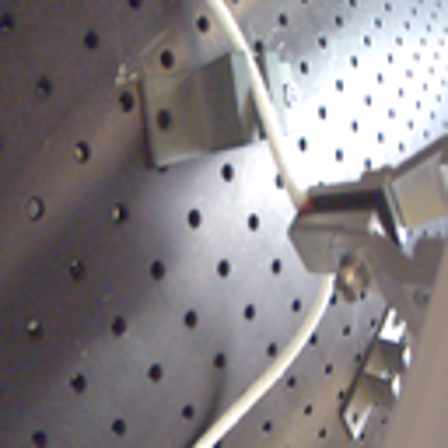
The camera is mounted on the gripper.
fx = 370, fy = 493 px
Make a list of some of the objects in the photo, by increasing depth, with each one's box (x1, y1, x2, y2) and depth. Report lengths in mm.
1. metal bracket: [144, 52, 298, 168], 162 mm
2. metal bracket: [340, 308, 413, 441], 239 mm

